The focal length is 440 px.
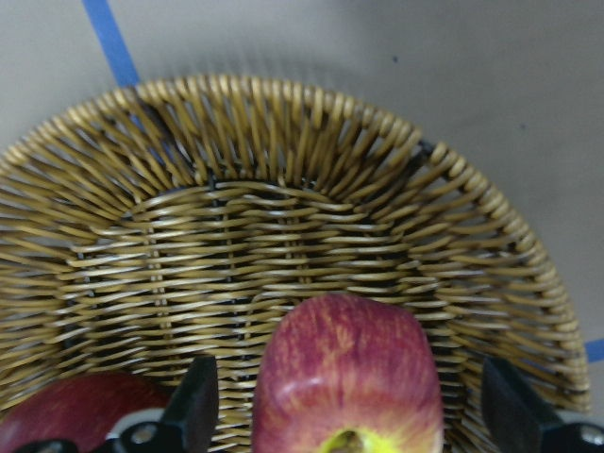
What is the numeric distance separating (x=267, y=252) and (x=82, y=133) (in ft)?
0.278

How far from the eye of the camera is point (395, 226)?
18.3 centimetres

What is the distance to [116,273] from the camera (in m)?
0.199

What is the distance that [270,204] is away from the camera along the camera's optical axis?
7.24 inches

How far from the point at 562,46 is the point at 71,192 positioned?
0.653 ft

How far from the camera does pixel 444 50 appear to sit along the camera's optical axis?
16.8 centimetres

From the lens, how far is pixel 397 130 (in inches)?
5.50

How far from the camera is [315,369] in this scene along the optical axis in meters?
0.138

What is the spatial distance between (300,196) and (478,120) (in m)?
0.077

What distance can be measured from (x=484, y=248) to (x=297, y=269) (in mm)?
77

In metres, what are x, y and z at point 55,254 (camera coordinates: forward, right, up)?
(0.192, -0.111, -0.012)

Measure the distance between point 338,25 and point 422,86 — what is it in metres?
0.040

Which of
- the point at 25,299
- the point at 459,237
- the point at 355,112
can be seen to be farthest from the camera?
the point at 25,299

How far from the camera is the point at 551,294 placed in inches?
5.88

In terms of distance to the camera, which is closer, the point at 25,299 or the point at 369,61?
the point at 369,61

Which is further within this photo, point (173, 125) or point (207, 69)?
point (207, 69)

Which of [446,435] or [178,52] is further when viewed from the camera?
[446,435]

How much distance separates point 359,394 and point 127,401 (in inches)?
3.80

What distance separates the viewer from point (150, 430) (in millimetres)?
102

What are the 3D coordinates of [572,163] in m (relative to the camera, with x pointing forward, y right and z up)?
(0.175, 0.104, 0.025)

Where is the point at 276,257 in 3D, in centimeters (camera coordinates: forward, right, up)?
(19.4, -1.5, -1.4)

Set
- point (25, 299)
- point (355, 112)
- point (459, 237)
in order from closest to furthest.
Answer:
point (355, 112), point (459, 237), point (25, 299)

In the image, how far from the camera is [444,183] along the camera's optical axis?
0.517 feet
